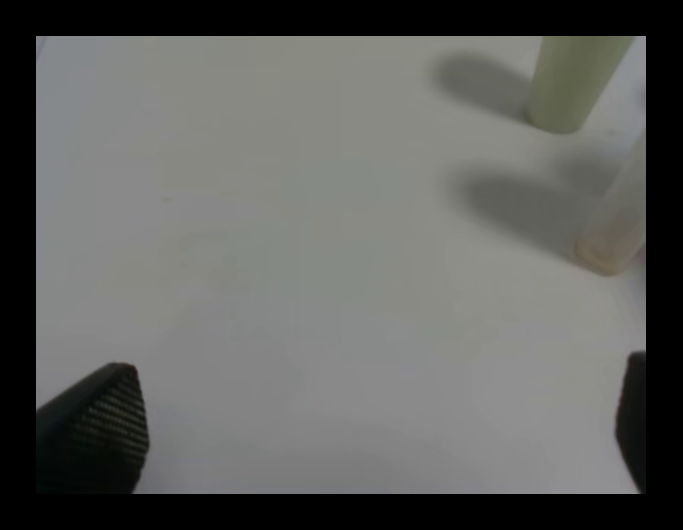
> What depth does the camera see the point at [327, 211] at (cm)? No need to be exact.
~41 cm
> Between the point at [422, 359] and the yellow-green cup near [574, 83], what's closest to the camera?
The point at [422, 359]
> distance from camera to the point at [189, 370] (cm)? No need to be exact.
~33 cm
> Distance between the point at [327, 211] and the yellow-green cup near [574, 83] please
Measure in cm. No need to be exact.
~20 cm
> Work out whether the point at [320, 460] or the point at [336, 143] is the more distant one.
The point at [336, 143]
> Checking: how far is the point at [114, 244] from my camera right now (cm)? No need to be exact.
~39 cm
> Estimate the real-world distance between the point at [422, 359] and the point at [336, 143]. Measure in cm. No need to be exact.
~20 cm
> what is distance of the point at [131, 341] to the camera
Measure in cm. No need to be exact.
~34 cm
